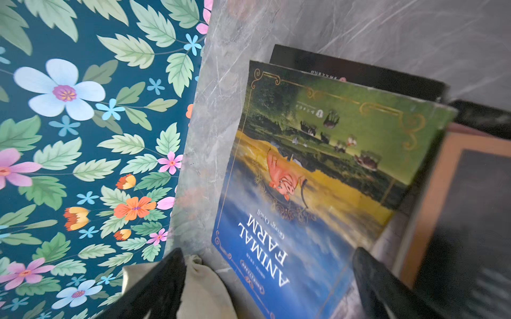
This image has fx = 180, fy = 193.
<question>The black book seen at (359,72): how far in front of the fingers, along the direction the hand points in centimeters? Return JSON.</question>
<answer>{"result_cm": 8.1}</answer>
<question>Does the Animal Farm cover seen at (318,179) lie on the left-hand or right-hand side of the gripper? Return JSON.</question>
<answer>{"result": "right"}</answer>
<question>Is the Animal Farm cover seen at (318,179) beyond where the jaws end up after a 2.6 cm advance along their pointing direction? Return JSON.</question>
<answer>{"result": true}</answer>
